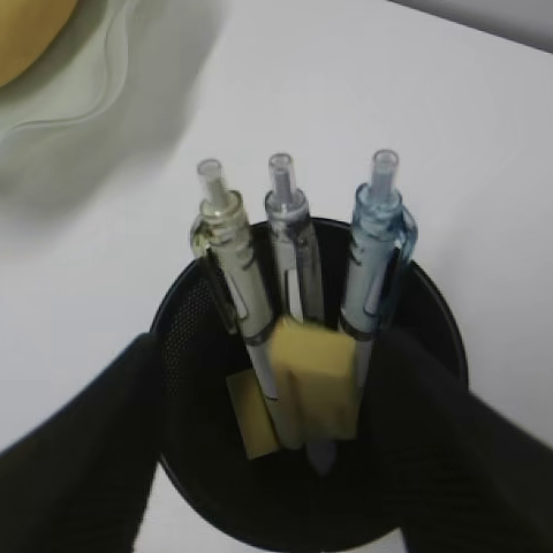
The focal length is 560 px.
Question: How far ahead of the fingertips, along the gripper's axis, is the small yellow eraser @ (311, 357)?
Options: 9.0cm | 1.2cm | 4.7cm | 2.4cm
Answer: 2.4cm

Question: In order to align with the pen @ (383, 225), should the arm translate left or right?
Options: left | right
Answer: right

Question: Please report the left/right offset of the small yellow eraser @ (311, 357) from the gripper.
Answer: Right 1.2cm

